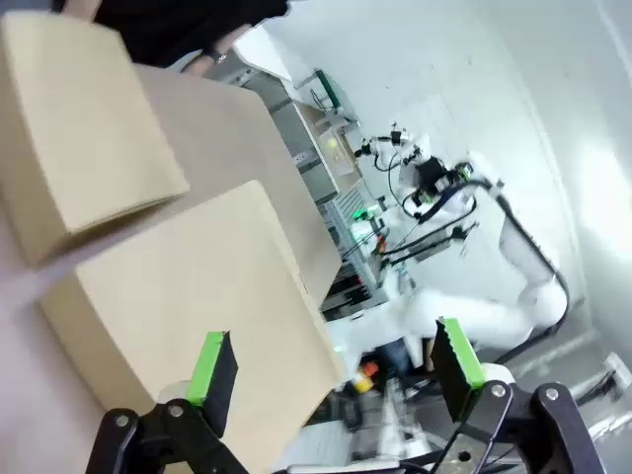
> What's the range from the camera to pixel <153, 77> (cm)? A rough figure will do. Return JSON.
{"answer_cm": 54}
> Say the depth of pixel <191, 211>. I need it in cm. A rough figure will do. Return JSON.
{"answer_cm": 36}
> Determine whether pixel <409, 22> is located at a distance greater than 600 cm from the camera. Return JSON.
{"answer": false}
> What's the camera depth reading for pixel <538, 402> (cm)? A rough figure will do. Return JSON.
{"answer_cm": 8}
